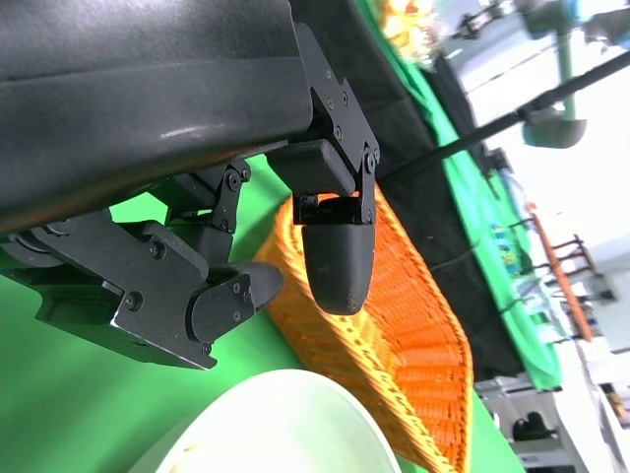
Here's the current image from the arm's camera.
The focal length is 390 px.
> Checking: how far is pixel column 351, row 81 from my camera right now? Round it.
77cm
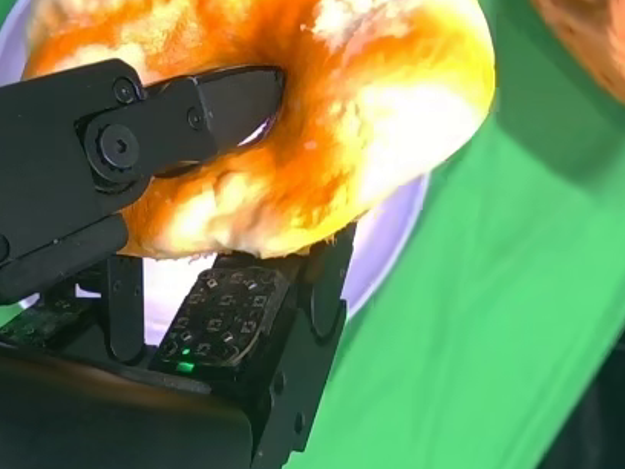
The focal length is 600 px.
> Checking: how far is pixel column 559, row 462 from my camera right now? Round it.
74cm
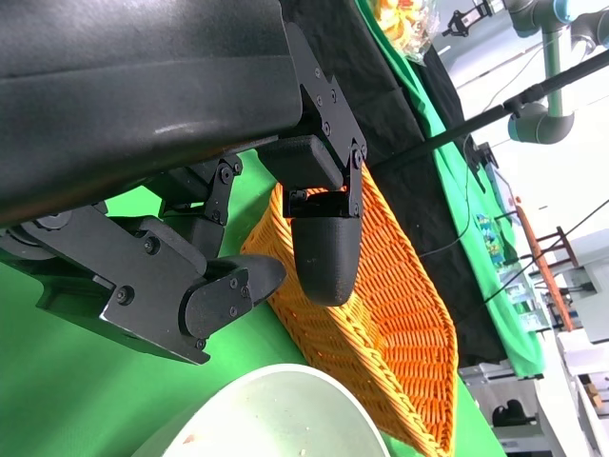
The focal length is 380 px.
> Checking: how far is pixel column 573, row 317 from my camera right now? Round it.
122cm
